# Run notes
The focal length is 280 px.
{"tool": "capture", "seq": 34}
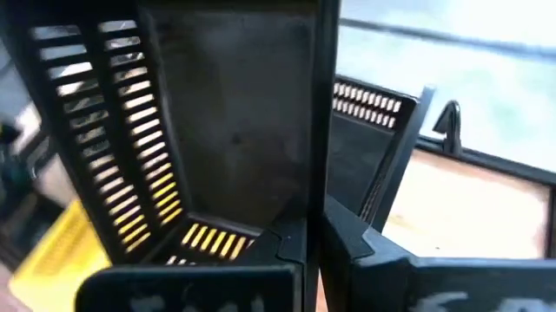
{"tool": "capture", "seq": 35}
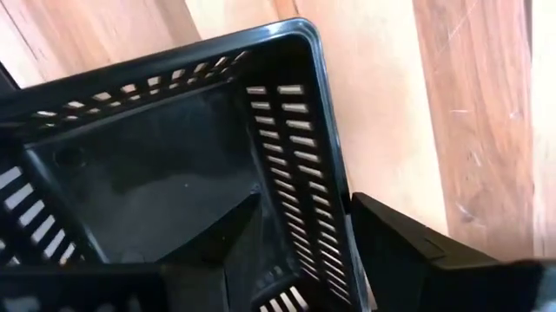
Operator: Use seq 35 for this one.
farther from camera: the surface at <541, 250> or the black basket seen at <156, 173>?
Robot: the surface at <541, 250>
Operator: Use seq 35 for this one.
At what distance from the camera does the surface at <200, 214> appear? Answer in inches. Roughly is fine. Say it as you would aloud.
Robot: six inches
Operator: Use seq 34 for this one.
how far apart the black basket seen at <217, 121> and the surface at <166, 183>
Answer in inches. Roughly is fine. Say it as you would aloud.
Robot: two inches
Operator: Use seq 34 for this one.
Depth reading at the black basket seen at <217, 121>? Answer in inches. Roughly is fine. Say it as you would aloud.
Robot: seven inches
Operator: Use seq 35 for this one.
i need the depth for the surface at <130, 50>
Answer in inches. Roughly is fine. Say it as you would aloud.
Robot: five inches
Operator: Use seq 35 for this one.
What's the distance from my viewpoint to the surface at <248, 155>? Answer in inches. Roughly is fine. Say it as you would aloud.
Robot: six inches
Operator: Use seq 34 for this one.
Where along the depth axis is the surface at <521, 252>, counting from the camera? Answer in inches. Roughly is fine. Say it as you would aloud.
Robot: fifteen inches
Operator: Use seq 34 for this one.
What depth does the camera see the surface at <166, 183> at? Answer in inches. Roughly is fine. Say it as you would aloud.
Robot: seven inches
